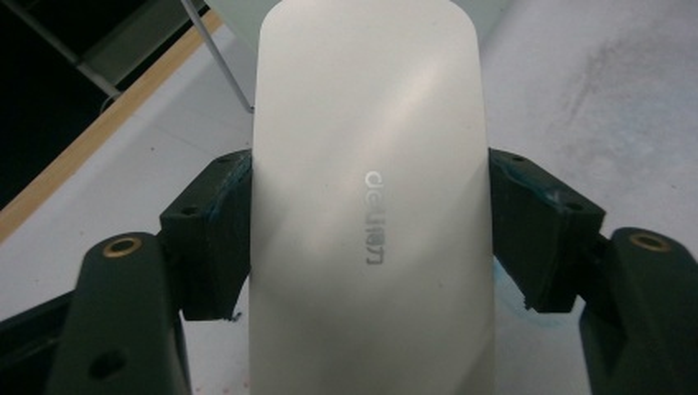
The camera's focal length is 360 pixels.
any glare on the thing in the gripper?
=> Yes, there's a soft streak of reflected light across its upper part.
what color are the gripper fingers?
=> They're a dark, nearly black green-grey.
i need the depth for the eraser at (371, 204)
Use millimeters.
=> 95 millimetres
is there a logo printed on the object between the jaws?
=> Yes, it has a silvery logo near the middle.
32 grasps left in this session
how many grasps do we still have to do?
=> There are 32 grasps left.
